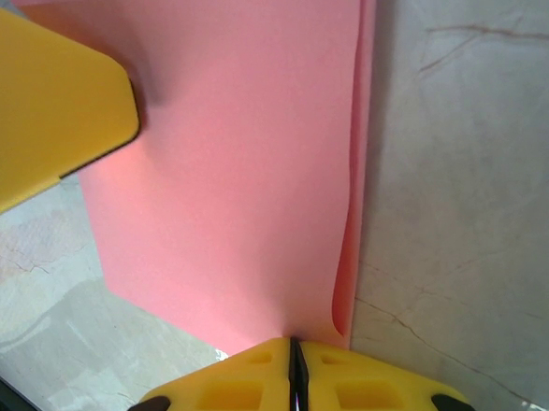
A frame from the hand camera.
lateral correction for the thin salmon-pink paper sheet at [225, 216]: left
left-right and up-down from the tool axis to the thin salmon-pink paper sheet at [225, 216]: left by 1.7 centimeters; up by 3.5 centimeters
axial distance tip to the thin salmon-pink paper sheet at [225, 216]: 0.8 centimeters
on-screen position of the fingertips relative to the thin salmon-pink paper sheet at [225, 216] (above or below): below
